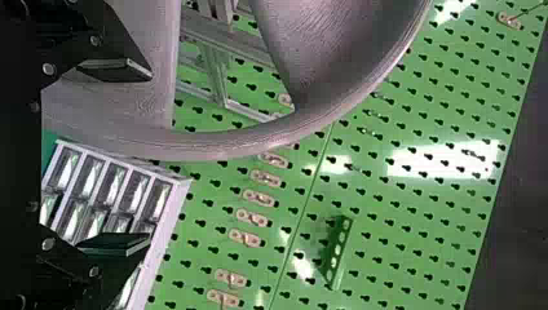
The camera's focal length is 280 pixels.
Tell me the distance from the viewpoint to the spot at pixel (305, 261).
Its depth is about 68.6 centimeters.
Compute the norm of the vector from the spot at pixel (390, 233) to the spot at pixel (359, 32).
Somewhere around 65.8 centimeters.
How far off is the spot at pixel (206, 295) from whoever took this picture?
It's 65.0 centimeters away.
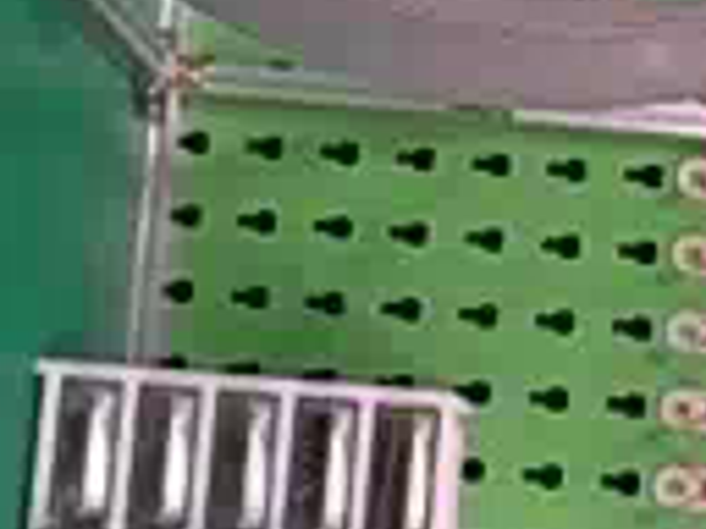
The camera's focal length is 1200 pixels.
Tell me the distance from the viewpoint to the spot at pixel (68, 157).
Its depth is about 67.6 centimeters.
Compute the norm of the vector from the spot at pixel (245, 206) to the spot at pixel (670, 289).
Somewhere around 28.3 centimeters.
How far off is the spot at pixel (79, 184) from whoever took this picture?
It's 69.6 centimeters away.
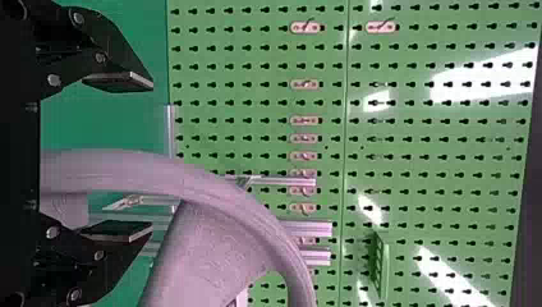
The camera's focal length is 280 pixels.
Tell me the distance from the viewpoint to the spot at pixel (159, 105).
Its depth is about 72.4 centimeters.
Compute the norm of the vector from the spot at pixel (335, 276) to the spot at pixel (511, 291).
Somewhere around 59.6 centimeters.
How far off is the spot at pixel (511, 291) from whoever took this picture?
It's 88.8 centimeters away.
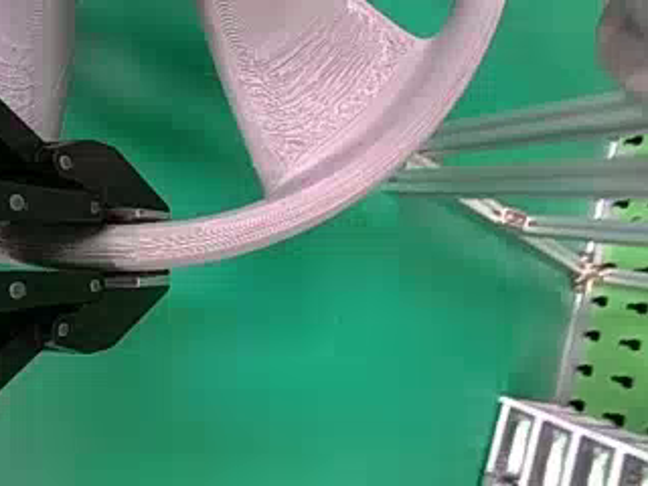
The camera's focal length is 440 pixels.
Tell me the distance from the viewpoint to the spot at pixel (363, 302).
Its depth is about 39.2 centimeters.
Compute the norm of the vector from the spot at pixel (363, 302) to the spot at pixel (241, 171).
Somewhere around 15.9 centimeters.
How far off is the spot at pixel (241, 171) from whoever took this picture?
It's 32.2 centimeters away.
